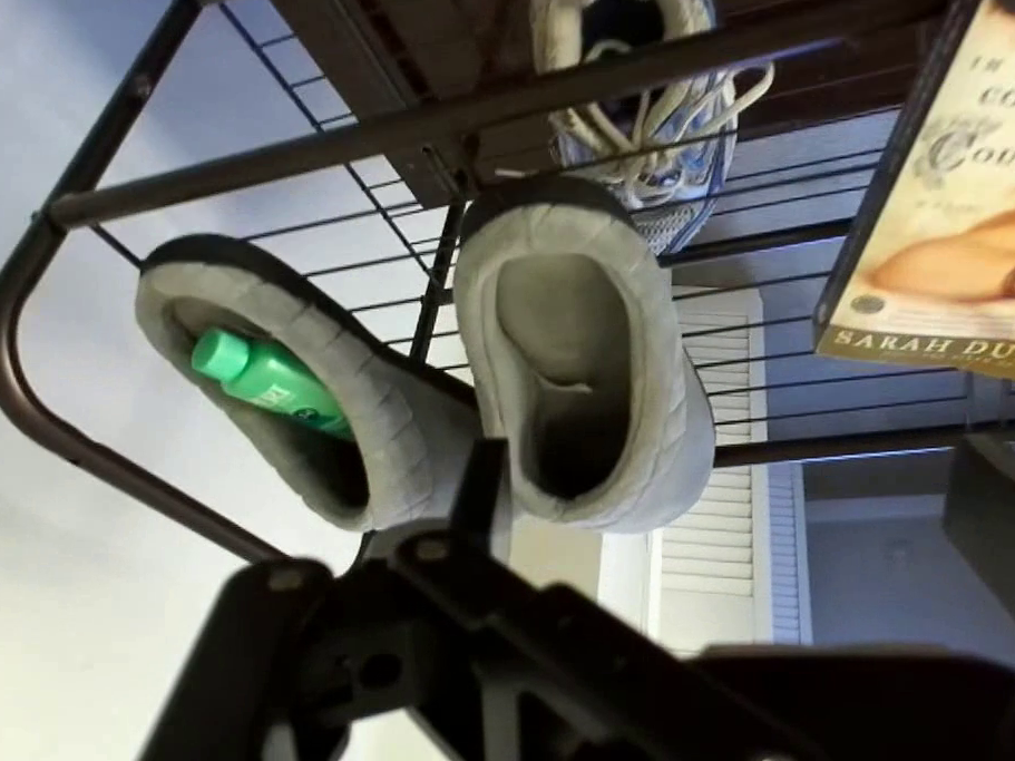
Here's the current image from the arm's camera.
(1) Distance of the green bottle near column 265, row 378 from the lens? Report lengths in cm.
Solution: 37.8cm
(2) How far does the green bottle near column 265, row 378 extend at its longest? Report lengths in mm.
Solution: 69mm
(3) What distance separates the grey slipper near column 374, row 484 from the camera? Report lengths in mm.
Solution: 404mm
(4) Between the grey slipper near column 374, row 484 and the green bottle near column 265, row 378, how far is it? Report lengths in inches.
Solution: 2.9in
